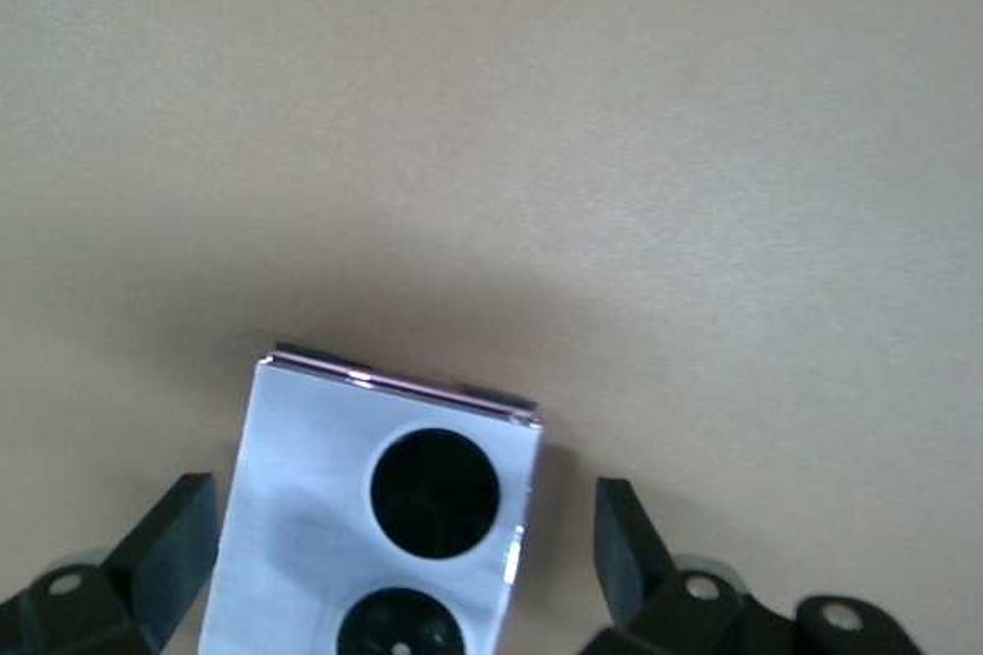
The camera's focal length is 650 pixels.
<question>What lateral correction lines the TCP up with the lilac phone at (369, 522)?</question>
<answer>Left by 1.0 cm</answer>
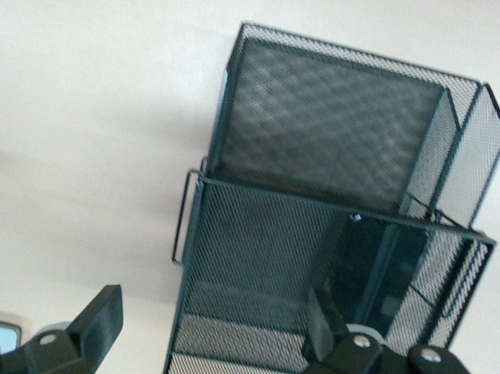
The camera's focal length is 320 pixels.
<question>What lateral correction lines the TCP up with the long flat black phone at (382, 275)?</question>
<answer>Right by 13.9 cm</answer>
